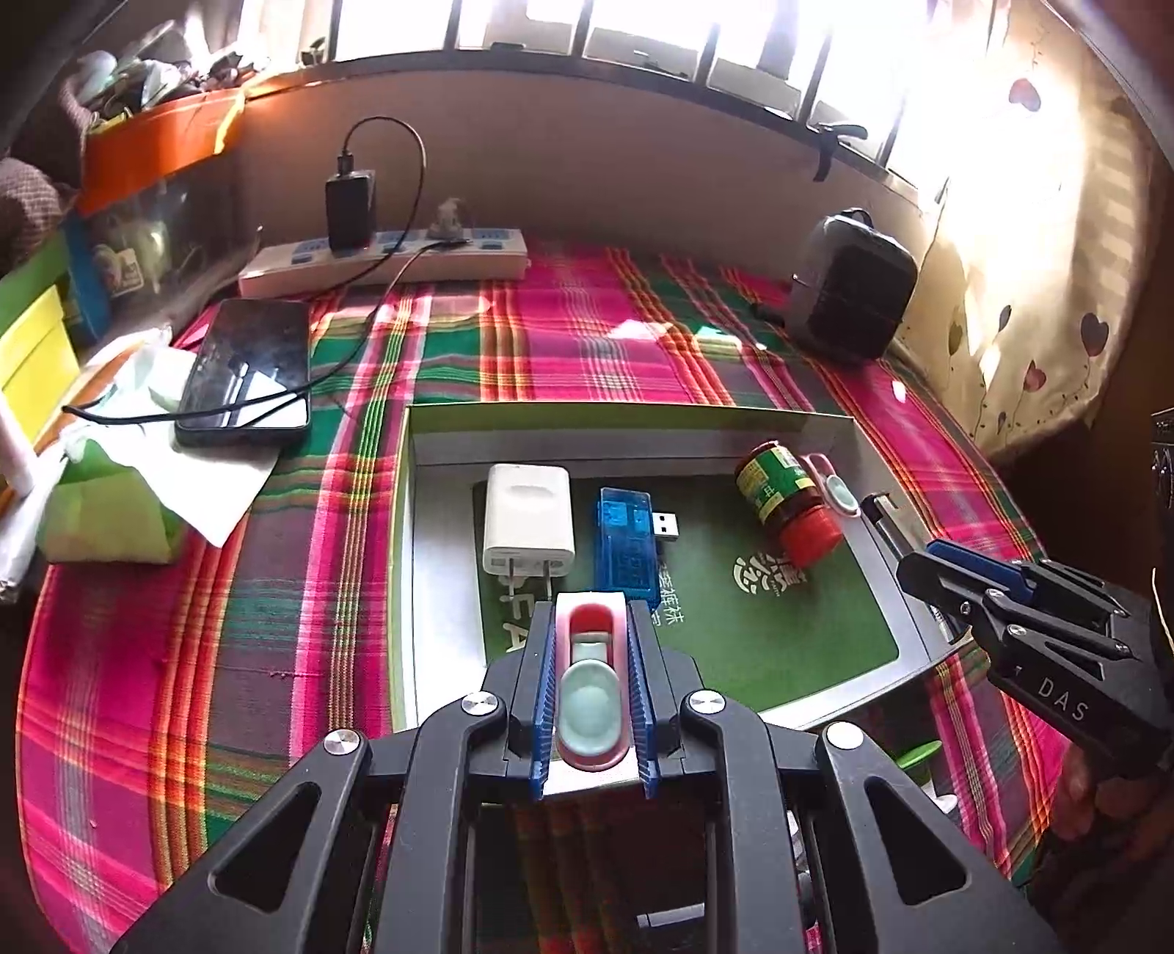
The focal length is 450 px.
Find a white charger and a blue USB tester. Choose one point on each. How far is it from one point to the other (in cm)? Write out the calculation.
White charger: at (527, 519), depth ≈ 16.3 cm
Blue USB tester: at (626, 538), depth ≈ 17.1 cm
Offset in the image plane ≈ 3.7 cm
Depth offset = 17.1 - 16.3 = 0.8 cm
Total distance = √(offset in the image plane² + depth offset²) = √(3.7² + 0.8²) = 3.8 cm
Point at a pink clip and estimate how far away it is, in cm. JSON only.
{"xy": [835, 490], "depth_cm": 20.4}
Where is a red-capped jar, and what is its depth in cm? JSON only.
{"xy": [789, 500], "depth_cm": 18.5}
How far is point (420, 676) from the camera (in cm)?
13.6
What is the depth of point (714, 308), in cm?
38.3
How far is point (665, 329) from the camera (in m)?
0.325
